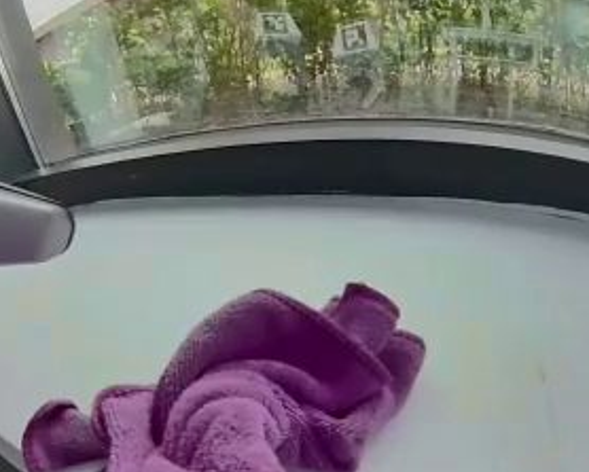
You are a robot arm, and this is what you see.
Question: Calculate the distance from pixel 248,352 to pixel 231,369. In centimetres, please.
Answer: 0.9 centimeters.

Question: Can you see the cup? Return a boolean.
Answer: False

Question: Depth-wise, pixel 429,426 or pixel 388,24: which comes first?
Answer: Pixel 429,426.

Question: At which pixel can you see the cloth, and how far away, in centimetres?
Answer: 221,458, 5.5 centimeters

